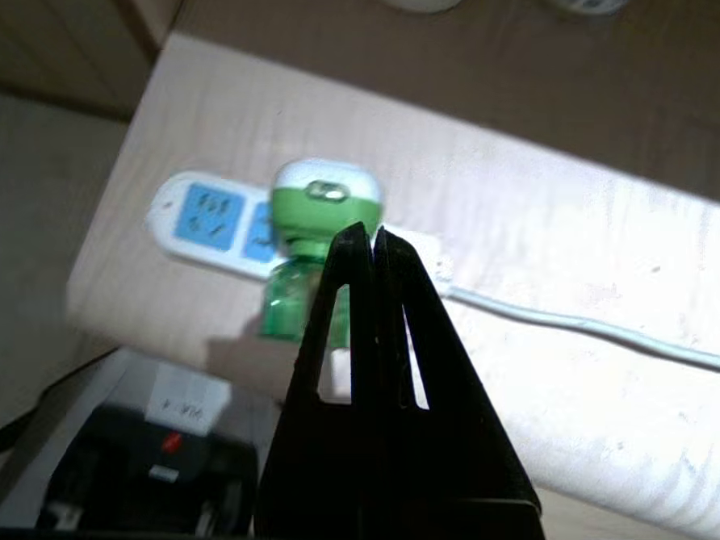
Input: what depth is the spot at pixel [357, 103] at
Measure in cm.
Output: about 34.8 cm
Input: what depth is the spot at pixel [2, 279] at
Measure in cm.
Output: about 105.1 cm
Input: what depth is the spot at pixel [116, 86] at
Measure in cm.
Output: about 90.5 cm
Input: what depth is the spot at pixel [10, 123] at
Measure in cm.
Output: about 108.8 cm
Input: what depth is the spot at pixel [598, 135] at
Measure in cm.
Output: about 35.1 cm
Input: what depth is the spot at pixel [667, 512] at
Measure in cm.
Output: about 31.3 cm
